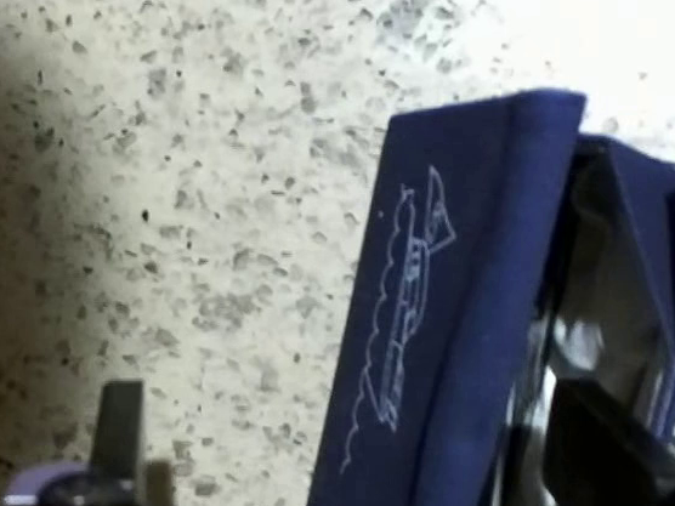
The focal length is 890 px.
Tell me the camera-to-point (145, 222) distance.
Roughly 23.2 cm.
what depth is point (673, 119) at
Its depth is about 22.0 cm.
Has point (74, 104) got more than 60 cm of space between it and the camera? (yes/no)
no
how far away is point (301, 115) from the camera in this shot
22.9 cm.
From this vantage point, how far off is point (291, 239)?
About 22.7 cm.
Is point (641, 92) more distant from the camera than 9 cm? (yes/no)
yes
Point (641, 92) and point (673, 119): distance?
Roughly 0.9 cm in a straight line.
